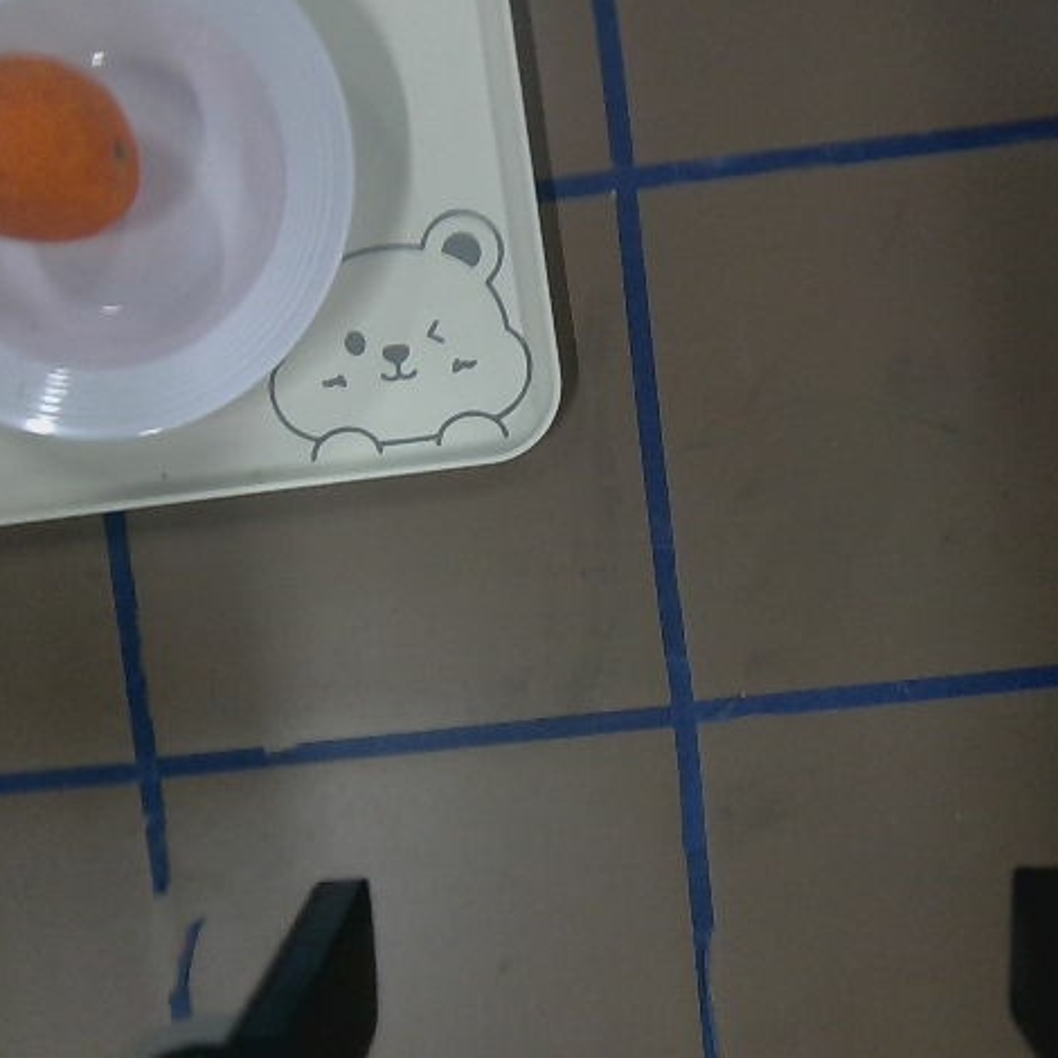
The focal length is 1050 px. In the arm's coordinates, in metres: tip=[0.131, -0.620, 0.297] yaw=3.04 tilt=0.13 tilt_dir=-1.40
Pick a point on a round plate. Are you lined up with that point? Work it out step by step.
Round plate: pixel (124, 332)
Spot straight below the gripper: (662, 653)
Gap right in the image ≈ -0.234 m
Gap up in the image ≈ 0.148 m
Image right, in the arm's axes = (cos(yaw), sin(yaw)) = (cos(3.04), sin(3.04)) = (-0.995, 0.101)
Image up, in the arm's axes = (-sin(yaw), cos(yaw)) = (-0.101, -0.995)
Move = gap right × image right + gap up × image up = -0.234 × (-0.995, 0.101) + 0.148 × (-0.101, -0.995) = (0.218, -0.171) m
Target = tip + move = (0.131, -0.620) + (0.218, -0.171) = (0.349, -0.791) m
Distance to move = √(0.218² + (-0.171)²) = 0.277 m
Lined up (within 0.02 m)? 0.277 ≥ 0.02, so no
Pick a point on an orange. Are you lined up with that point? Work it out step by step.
Orange: pixel (30, 151)
Spot straight below the gripper: (662, 653)
Gap right in the image ≈ -0.234 m
Gap up in the image ≈ 0.203 m
Image right, in the arm's axes = (cos(yaw), sin(yaw)) = (cos(3.04), sin(3.04)) = (-0.995, 0.101)
Image up, in the arm's axes = (-sin(yaw), cos(yaw)) = (-0.101, -0.995)
Move = gap right × image right + gap up × image up = -0.234 × (-0.995, 0.101) + 0.203 × (-0.101, -0.995) = (0.212, -0.226) m
Target = tip + move = (0.131, -0.620) + (0.212, -0.226) = (0.343, -0.846) m
Distance to move = √(0.212² + (-0.226)²) = 0.310 m
Lined up (within 0.02 m)? 0.310 ≥ 0.02, so no
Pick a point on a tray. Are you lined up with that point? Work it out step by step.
Tray: pixel (426, 365)
Spot straight below the gripper: (662, 653)
Gap right in the image ≈ -0.102 m
Gap up in the image ≈ 0.130 m
Image right, in the arm's axes = (cos(yaw), sin(yaw)) = (cos(3.04), sin(3.04)) = (-0.995, 0.101)
Image up, in the arm's axes = (-sin(yaw), cos(yaw)) = (-0.101, -0.995)
Move = gap right × image right + gap up × image up = -0.102 × (-0.995, 0.101) + 0.130 × (-0.101, -0.995) = (0.088, -0.140) m
Target = tip + move = (0.131, -0.620) + (0.088, -0.140) = (0.219, -0.760) m
Distance to move = √(0.088² + (-0.140)²) = 0.165 m
Lined up (within 0.02 m)? 0.165 ≥ 0.02, so no
